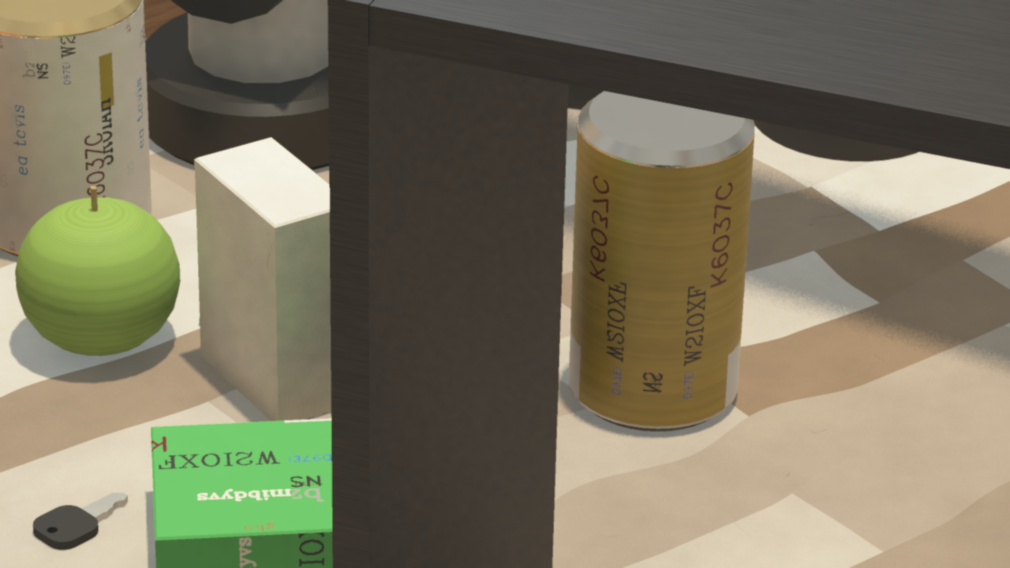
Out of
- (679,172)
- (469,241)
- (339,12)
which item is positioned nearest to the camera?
(339,12)

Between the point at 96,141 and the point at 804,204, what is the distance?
12.10 inches

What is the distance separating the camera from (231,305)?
124.8 cm

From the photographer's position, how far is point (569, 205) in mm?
1399

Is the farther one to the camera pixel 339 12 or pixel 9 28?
pixel 9 28

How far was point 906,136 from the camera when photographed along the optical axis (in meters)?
0.78

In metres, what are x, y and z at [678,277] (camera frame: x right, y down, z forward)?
(0.064, -0.002, 1.207)

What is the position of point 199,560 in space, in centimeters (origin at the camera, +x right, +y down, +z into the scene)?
(-10.7, 9.7, 113.5)

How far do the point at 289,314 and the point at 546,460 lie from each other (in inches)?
8.06

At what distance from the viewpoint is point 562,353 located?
129.4cm

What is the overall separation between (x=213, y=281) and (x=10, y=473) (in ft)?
0.36

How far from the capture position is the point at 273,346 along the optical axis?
4.021 feet

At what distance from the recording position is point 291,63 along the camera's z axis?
141.5 cm

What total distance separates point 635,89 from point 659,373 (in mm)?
438

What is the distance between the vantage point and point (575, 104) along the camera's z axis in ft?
4.84

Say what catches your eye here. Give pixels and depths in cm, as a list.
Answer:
- box [265,278]: 121.5 cm

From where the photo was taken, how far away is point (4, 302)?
4.329 ft

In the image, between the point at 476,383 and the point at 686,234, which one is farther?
the point at 686,234
